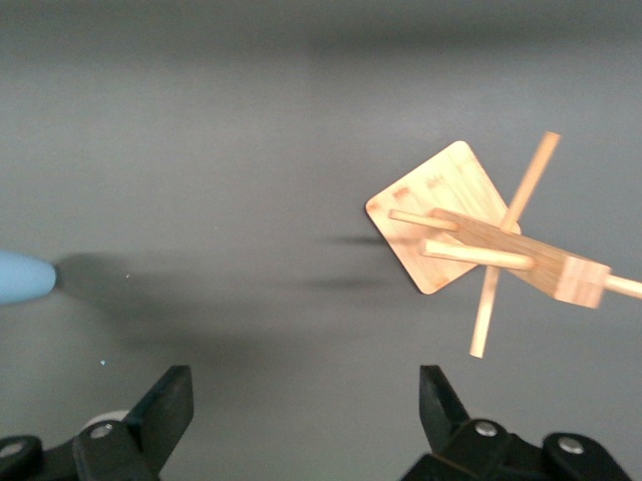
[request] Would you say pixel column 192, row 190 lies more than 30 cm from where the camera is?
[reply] yes
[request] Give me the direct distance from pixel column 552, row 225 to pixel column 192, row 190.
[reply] About 51.1 cm apart.
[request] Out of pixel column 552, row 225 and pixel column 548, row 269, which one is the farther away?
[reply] Pixel column 552, row 225, by depth.
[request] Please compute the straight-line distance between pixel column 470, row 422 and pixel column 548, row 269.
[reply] Best guess: 15.3 cm.
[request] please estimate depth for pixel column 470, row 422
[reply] About 10.8 cm.
